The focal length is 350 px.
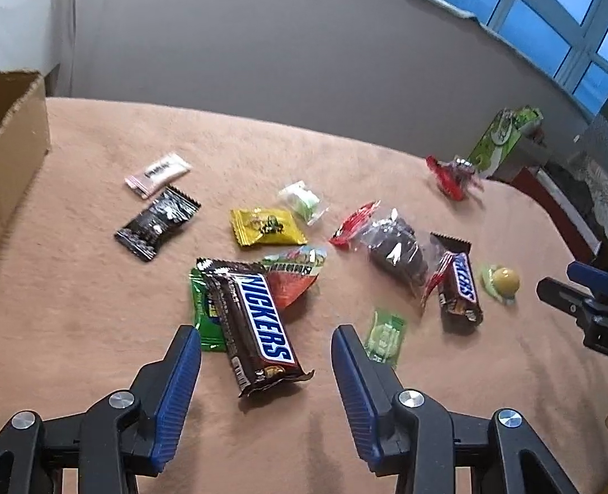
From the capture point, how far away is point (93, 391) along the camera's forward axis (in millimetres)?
124

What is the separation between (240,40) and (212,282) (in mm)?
614

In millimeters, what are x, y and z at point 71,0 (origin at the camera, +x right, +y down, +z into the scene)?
(-432, -482, 419)

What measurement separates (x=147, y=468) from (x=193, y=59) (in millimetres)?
726

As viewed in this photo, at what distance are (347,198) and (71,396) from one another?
23.7 centimetres

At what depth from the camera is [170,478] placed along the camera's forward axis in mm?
114

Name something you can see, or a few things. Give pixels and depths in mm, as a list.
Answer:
- white sachet (158, 172): 219 mm
- peach cloth (104, 321): 149 mm
- black packet (158, 222): 189 mm
- green candy (385, 338): 199 mm
- yellow packet (267, 225): 216 mm
- green packet (206, 315): 167 mm

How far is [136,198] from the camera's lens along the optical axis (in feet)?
0.668

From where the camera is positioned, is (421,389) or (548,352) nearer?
(421,389)

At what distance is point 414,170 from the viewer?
0.351 meters

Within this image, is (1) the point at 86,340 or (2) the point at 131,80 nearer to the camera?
(1) the point at 86,340

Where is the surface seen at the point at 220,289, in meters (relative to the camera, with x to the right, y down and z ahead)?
(-0.041, 0.021, 0.165)

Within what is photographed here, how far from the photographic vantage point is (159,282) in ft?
0.574

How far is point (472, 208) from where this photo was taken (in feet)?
1.148

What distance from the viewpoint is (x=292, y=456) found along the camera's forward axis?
5.52 inches

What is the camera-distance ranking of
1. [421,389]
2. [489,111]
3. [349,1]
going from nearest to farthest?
[421,389] < [349,1] < [489,111]

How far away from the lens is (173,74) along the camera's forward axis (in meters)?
0.621

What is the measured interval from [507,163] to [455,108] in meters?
0.216
